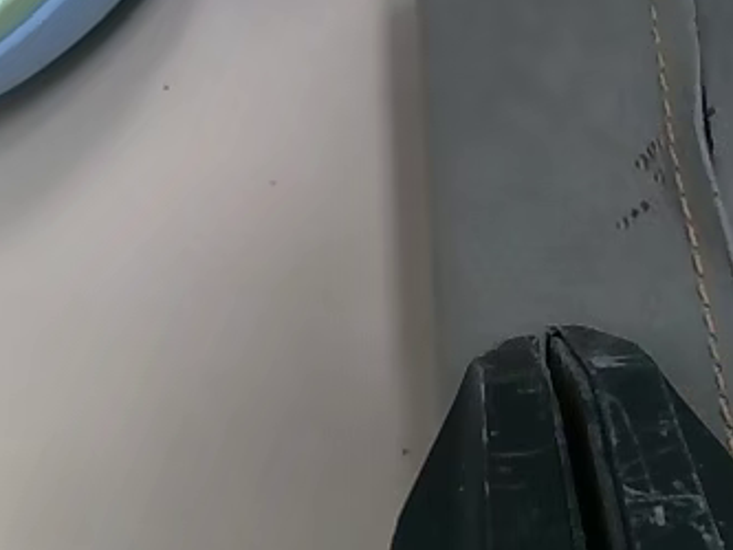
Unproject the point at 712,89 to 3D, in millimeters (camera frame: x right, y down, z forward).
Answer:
(41, -22, 100)

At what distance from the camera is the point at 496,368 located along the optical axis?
84 millimetres

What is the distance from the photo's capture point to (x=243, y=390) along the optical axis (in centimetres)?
16.2

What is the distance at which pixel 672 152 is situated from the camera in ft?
0.325

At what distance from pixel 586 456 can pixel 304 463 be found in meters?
0.089

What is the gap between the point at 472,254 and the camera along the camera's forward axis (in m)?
0.114

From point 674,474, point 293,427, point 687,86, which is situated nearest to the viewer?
point 674,474

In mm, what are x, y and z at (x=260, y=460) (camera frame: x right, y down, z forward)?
(-18, 33, 157)

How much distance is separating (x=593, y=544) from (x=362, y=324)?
94 millimetres

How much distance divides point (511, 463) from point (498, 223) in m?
0.048

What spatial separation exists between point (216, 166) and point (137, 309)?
1.28 inches

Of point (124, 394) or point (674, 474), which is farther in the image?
point (124, 394)

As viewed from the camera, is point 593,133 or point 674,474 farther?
point 593,133

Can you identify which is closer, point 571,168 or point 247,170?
point 571,168

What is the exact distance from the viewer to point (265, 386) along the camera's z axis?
6.32 inches

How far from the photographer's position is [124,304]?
180mm

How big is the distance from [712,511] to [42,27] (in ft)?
0.556

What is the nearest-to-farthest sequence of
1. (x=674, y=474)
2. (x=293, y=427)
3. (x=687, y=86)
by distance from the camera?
(x=674, y=474), (x=687, y=86), (x=293, y=427)

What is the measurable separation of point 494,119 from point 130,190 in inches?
3.74

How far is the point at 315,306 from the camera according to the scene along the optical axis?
0.160m

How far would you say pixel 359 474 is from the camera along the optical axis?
0.147 m

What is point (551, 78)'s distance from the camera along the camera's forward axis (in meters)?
0.112

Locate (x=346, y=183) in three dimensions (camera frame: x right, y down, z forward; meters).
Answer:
(-0.003, -0.017, 0.163)
